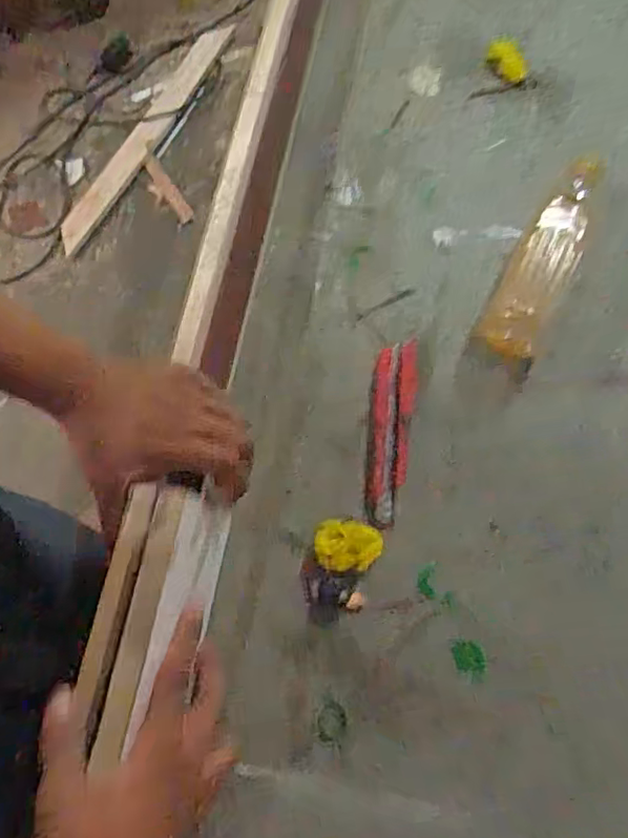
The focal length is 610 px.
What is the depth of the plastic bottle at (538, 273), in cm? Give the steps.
Edges: (595, 159), (498, 355)
Actual size ≈ 18.8 cm
Size in pixels = sqrt((595 - 498)^2 + (355 - 159)^2) = 219 px
Distance = focal length * actual size / size in pixels = 610 * 18.8 / 219 = 52.4 cm
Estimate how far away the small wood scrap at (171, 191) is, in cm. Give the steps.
Edges: (145, 156), (191, 222)
Actual size ≈ 20.4 cm
Size in pixels = sqrt((191 - 145)^2 + (222 - 156)^2) = 80 px
Distance = focal length * actual size / size in pixels = 610 * 20.4 / 80 = 155.6 cm
